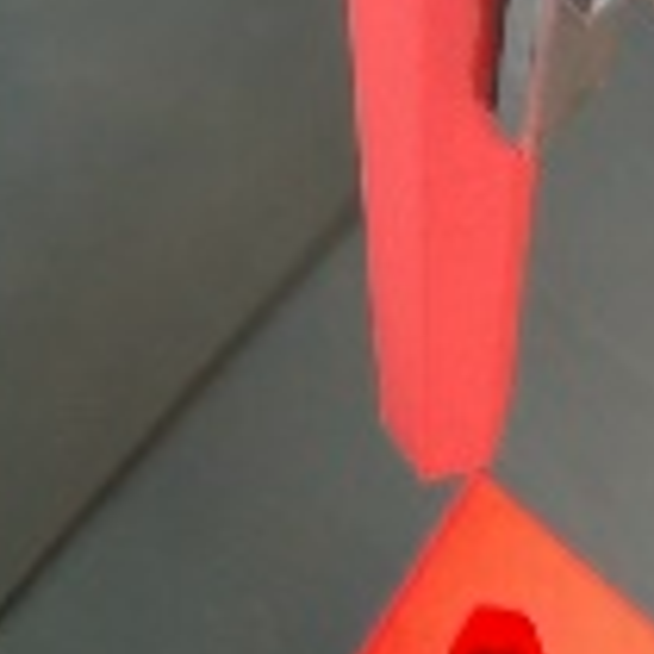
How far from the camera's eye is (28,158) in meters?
0.42

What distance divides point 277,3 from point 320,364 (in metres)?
0.14

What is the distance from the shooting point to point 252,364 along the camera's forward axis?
0.48 metres

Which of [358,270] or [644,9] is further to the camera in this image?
[644,9]

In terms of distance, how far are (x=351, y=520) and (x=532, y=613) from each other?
100 mm

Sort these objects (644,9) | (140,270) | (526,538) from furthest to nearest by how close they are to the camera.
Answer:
(644,9), (140,270), (526,538)

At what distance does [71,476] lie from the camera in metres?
0.44

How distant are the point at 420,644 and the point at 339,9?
0.825ft

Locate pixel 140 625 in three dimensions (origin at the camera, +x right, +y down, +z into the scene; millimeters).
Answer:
(-78, 94, 427)

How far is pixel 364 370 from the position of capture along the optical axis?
1.557 feet

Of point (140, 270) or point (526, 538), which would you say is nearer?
point (526, 538)

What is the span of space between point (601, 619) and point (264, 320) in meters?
0.20

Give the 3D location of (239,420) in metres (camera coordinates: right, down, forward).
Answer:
(-0.040, 0.032, 0.467)

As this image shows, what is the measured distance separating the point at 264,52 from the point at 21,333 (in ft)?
0.50

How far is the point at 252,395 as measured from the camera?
47.2 cm

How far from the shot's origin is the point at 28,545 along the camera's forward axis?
433 millimetres

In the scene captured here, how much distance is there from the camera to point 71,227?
17.11 inches

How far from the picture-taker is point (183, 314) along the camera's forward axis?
0.47 m

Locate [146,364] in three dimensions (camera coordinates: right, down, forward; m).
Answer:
(-0.082, 0.012, 0.457)

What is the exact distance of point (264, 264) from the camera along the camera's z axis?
0.48 m

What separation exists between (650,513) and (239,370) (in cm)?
19.7

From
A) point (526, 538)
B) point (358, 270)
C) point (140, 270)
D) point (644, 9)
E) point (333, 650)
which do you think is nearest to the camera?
point (526, 538)

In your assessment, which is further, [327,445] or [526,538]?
[327,445]
